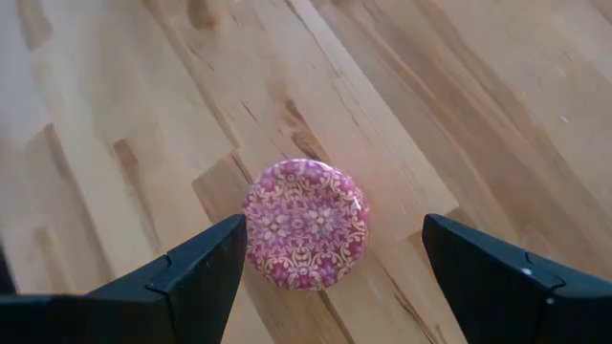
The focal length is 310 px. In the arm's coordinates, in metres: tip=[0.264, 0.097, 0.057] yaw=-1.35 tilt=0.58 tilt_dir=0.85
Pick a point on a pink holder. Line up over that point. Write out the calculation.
Pink holder: pixel (305, 237)
Spot straight below the gripper: (360, 221)
Offset right in the image ≈ -0.025 m
Offset up in the image ≈ -0.008 m
Image right, in the arm's axes = (cos(yaw), sin(yaw)) = (cos(-1.35), sin(-1.35)) = (0.219, -0.976)
Image up, in the arm's axes = (-sin(yaw), cos(yaw)) = (0.976, 0.219)
Move = offset right × image right + offset up × image up = -0.025 × (0.219, -0.976) + (-0.008) × (0.976, 0.219) = (-0.013, 0.023) m
Goal = tip + move = (0.264, 0.097) + (-0.013, 0.023) = (0.251, 0.120) m
Length of the move = √((-0.013)² + 0.023²) = 0.026 m
Lined up before the move (within 0.02 m)? 0.026 ≥ 0.02, so no
